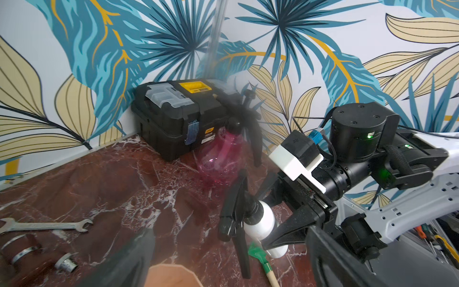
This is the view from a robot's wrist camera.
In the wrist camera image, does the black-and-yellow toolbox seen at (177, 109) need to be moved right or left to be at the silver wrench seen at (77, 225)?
left

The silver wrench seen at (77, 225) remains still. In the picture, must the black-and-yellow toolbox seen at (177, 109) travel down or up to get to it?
down

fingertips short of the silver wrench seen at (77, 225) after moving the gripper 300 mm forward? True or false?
false

